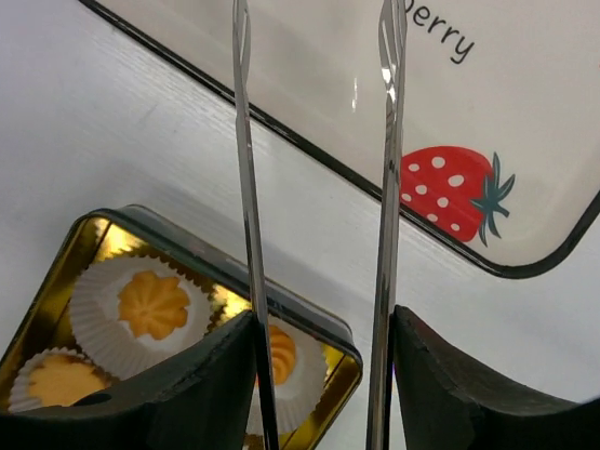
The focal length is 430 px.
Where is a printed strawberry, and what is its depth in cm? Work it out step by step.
Pixel: (452, 186)
Edge pixels: (401, 183), (500, 201)
Span in the image = √((500 − 401)² + (201 − 183)²) = 101 px
Actual span ≈ 6.7 cm
Depth = focal length × actual span / span in the image = 430 × 6.7 / 101 = 28.5 cm
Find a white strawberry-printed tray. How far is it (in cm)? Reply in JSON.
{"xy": [538, 97], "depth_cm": 26.7}
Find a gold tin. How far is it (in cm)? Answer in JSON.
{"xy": [133, 229], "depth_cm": 22.3}
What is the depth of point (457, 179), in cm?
27.4
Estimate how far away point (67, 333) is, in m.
0.246
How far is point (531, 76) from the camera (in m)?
0.264
